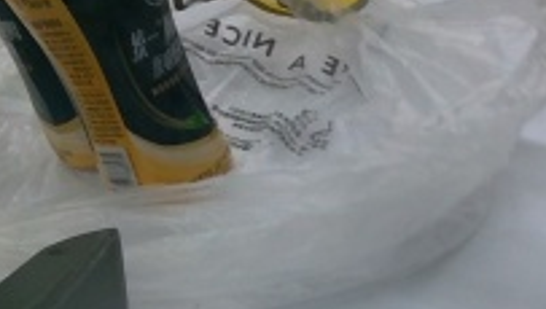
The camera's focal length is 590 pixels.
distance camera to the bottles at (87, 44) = 218mm
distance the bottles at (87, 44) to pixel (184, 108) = 47mm
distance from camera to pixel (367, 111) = 294mm
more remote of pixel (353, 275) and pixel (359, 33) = pixel (359, 33)
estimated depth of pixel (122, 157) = 252mm
